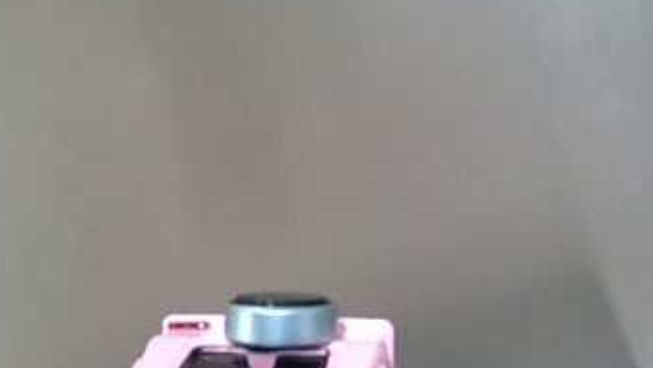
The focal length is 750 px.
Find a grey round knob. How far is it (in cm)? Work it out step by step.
Pixel: (262, 318)
Endpoints: (225, 320), (336, 320)
Span in the image = 336 - 225 = 111 px
True span: about 2.1 cm
Depth = focal length * true span / span in the image = 750 * 2.1 / 111 = 14.2 cm
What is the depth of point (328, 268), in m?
0.42
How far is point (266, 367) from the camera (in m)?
0.14
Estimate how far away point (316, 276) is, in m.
0.42
